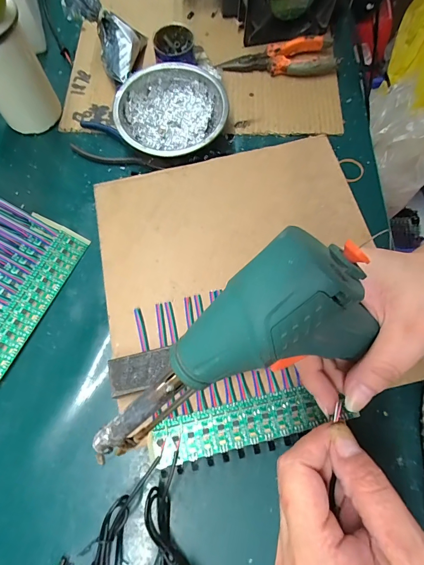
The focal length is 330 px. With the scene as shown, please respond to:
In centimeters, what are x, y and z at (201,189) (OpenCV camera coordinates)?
(-1.1, -9.5, 33.7)

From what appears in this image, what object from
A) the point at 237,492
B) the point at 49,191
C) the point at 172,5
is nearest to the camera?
the point at 237,492

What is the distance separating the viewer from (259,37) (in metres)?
0.448

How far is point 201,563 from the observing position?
25.8 centimetres

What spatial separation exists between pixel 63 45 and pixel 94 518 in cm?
55.7

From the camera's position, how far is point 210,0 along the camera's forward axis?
464mm

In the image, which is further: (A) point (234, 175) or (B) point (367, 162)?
(B) point (367, 162)

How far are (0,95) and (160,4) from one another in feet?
0.902

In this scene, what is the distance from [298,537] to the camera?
5.89 inches

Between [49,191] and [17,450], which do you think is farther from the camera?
[49,191]

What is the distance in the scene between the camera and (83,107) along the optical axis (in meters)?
0.422

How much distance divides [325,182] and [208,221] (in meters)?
0.132

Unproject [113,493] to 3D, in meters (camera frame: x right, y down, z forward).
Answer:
(-0.083, 0.177, 0.275)

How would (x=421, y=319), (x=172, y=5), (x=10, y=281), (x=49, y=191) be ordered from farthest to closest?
(x=172, y=5), (x=49, y=191), (x=10, y=281), (x=421, y=319)

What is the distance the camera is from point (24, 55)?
0.340m

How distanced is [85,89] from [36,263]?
25.2 centimetres

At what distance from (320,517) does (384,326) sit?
0.101m

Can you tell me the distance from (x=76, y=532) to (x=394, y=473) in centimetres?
26.7

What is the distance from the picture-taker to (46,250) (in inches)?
13.37

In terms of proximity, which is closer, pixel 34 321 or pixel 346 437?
pixel 346 437

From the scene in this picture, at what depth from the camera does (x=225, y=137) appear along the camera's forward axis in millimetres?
404

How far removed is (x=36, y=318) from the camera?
32.4 centimetres

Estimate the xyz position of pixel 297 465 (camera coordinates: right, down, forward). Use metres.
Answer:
(0.043, 0.092, 0.166)
